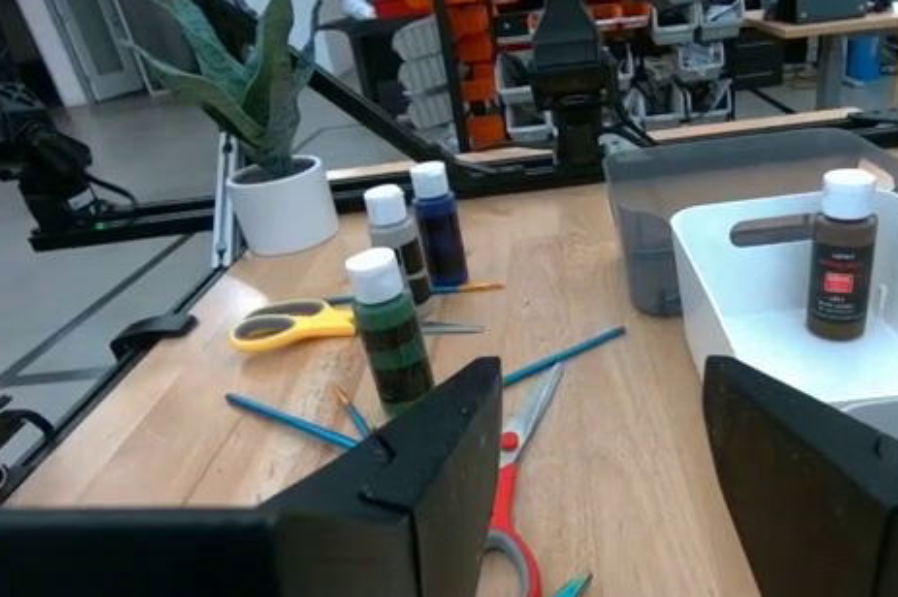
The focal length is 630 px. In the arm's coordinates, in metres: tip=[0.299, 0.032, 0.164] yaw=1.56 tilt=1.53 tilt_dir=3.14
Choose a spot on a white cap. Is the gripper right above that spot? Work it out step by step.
White cap: at (850, 183)
Going straight down, the gripper lands: below the image
Gap right in the image ≈ 0.157 m
Gap up in the image ≈ 0.241 m
Image right, in the arm's axes = (cos(yaw), sin(yaw)) = (cos(1.56), sin(1.56)) = (0.011, 1.000)
Image up, in the arm's axes = (-sin(yaw), cos(yaw)) = (-1.000, 0.011)
Move = gap right · image right + gap up · image up = 0.157 · (0.011, 1.000) + 0.241 · (-1.000, 0.011) = (-0.239, 0.160) m
Target = tip + move = (0.299, 0.032) + (-0.239, 0.160) = (0.060, 0.192) m
Length of the move = √((-0.239)² + 0.160²) = 0.288 m
Lined up (within 0.02 m)? 0.288 ≥ 0.02, so no
